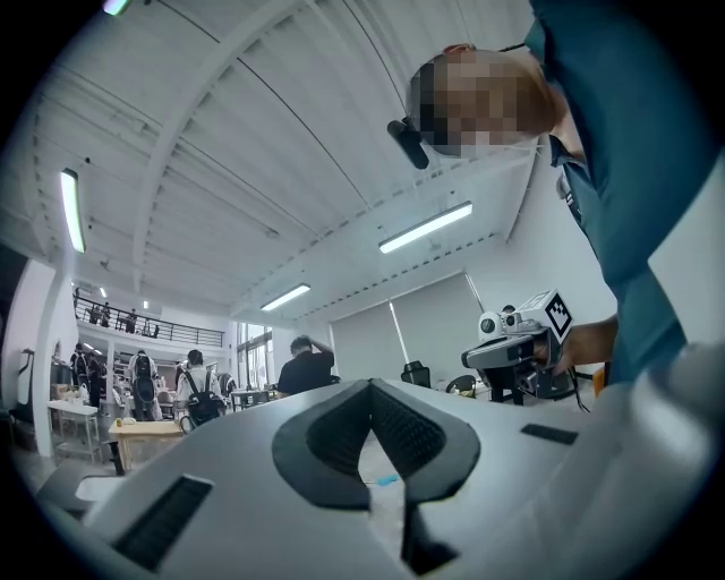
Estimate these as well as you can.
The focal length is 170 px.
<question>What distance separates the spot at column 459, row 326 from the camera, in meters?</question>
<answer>2.932 meters</answer>
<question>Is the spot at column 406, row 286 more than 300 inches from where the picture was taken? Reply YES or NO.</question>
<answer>NO</answer>
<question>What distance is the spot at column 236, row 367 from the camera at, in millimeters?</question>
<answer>5601 millimeters</answer>
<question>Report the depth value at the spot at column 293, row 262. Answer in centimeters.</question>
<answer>232.6 centimeters</answer>
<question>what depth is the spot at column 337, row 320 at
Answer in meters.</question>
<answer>4.177 meters</answer>
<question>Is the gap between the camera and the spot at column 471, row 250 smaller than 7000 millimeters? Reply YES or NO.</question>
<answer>YES</answer>
